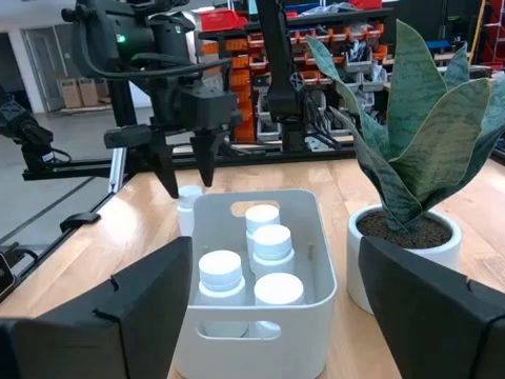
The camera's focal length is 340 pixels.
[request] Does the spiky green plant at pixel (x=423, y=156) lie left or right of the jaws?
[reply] Right.
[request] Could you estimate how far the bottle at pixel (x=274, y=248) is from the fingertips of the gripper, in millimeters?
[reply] 204 mm.
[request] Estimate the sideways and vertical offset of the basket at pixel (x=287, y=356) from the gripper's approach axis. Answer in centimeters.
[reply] Right 2.2 cm, down 13.6 cm.
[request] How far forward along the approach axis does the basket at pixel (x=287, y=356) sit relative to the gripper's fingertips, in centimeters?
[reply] 8.5 cm.
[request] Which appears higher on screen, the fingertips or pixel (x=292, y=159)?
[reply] Pixel (x=292, y=159).
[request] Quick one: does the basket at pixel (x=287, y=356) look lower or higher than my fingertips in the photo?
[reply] Lower.
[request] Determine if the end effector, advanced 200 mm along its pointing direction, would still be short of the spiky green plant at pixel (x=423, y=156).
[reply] No.
